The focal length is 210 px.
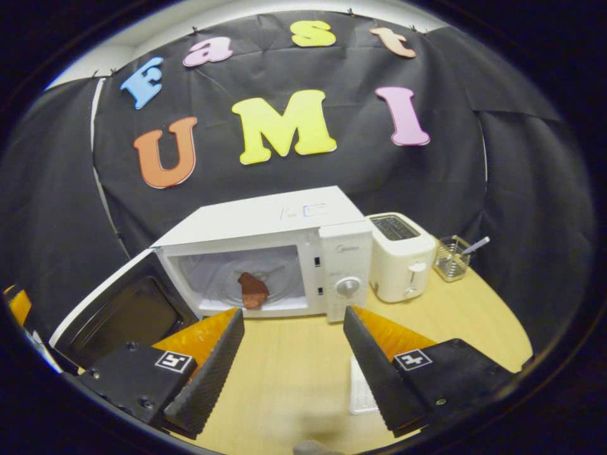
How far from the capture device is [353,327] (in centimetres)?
11.8

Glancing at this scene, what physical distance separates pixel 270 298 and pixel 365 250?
27.0 centimetres

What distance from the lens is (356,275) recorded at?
331 mm

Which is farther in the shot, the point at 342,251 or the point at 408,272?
the point at 408,272

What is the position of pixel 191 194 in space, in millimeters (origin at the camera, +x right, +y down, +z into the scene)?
(-456, -155, 732)

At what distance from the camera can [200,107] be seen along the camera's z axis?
1.999 ft

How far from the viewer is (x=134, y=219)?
0.73 m

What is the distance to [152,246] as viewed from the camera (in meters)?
0.33

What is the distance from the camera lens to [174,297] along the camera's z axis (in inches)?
13.27

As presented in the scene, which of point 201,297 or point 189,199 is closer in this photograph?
point 201,297

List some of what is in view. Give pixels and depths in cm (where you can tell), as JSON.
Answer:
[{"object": "wire basket", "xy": [451, 258]}, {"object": "microwave", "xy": [270, 234], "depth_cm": 32.2}, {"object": "food", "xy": [253, 291], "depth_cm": 46.7}, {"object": "toaster", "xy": [400, 256], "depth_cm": 38.7}]

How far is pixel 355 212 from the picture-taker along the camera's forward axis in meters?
0.37

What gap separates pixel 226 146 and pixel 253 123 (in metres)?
0.15

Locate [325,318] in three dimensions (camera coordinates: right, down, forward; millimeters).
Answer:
(55, 233, 419)

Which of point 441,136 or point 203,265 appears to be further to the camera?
point 441,136

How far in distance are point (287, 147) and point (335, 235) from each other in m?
0.55

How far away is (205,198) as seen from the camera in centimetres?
74.5

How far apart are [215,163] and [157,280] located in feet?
1.87
